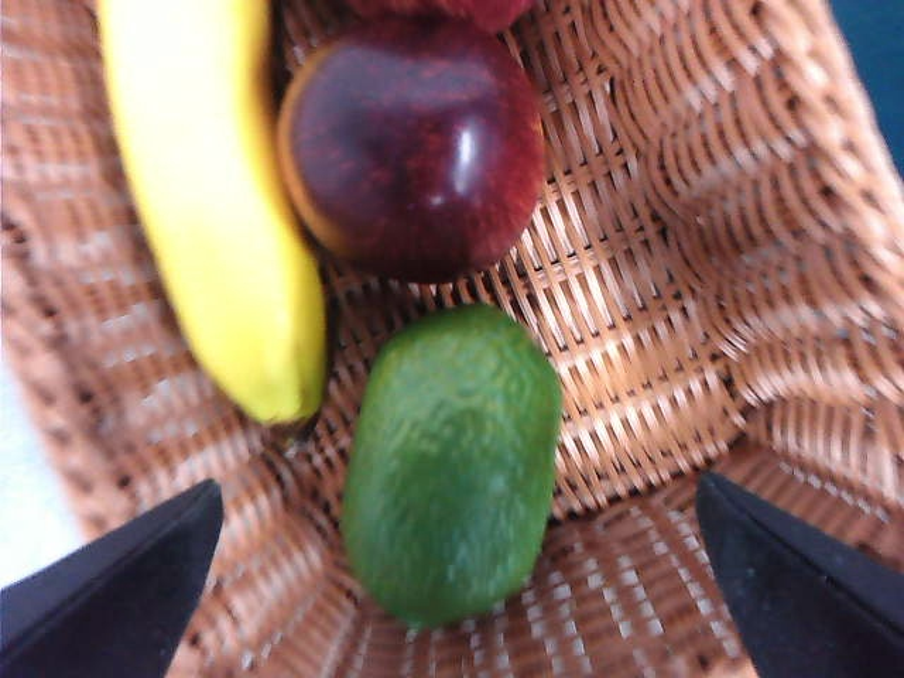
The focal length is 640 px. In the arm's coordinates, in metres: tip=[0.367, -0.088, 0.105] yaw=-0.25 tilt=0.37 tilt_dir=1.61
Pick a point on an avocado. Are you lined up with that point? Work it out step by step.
Avocado: pixel (452, 468)
Going straight down, the gripper lands at: (476, 474)
Error right in the image ≈ -0.005 m
Error up in the image ≈ 0.002 m
Image right, in the arm's axes = (cos(yaw), sin(yaw)) = (cos(-0.25), sin(-0.25)) = (0.969, -0.247)
Image up, in the arm's axes = (-sin(yaw), cos(yaw)) = (0.247, 0.969)
Move = error right * image right + error up * image up = -0.005 * (0.969, -0.247) + 0.002 * (0.247, 0.969) = (-0.004, 0.003) m
New position = tip + move = (0.367, -0.088) + (-0.004, 0.003) = (0.363, -0.085) m
Length of the move = sqrt((-0.004)^2 + 0.003^2) = 0.005 m
Lined up (within 0.02 m)? 0.005 < 0.02, so yes
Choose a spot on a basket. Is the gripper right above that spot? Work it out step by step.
Basket: pixel (664, 283)
Going straight down, the gripper lands at: (476, 474)
Error right in the image ≈ 0.050 m
Error up in the image ≈ 0.046 m
Image right, in the arm's axes = (cos(yaw), sin(yaw)) = (cos(-0.25), sin(-0.25)) = (0.969, -0.247)
Image up, in the arm's axes = (-sin(yaw), cos(yaw)) = (0.247, 0.969)
Move = error right * image right + error up * image up = 0.050 * (0.969, -0.247) + 0.046 * (0.247, 0.969) = (0.060, 0.032) m
New position = tip + move = (0.367, -0.088) + (0.060, 0.032) = (0.427, -0.056) m
Length of the move = sqrt(0.060^2 + 0.032^2) = 0.068 m
Lined up (within 0.02 m)? 0.068 >= 0.02, so no
